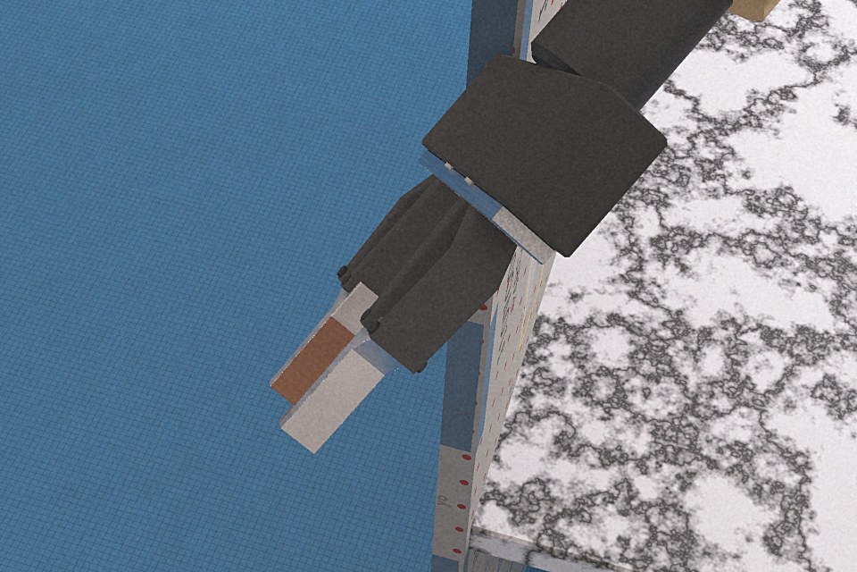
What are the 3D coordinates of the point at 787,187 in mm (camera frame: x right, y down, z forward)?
(259, -71, 1024)

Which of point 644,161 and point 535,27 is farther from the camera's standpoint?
point 535,27

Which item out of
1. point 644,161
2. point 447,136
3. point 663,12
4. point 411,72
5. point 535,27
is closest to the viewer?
point 644,161

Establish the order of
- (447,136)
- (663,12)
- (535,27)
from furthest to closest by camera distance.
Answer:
(535,27), (447,136), (663,12)

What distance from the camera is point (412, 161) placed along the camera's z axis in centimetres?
224.4

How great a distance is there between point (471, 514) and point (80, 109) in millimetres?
1629

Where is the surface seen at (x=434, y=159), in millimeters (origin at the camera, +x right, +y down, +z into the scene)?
(2, -46, 513)

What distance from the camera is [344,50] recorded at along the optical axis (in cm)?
239.7

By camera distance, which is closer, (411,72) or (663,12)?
(663,12)

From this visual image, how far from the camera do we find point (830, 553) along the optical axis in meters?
0.84

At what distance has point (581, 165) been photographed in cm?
40.4

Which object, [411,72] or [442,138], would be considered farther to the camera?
[411,72]

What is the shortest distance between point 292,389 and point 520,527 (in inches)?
14.86

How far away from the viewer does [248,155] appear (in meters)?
2.24

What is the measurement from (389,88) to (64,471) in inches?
33.31

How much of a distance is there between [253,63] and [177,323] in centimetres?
54.5

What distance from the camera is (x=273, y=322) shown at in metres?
2.04

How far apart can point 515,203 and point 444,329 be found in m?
0.05

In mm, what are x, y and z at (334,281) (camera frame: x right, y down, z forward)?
(-138, -7, 2089)

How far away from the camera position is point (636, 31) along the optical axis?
1.479 feet

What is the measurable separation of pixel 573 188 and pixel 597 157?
1.1cm

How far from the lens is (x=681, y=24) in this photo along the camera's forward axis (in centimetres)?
45.4

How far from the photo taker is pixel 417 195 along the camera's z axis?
0.51 meters
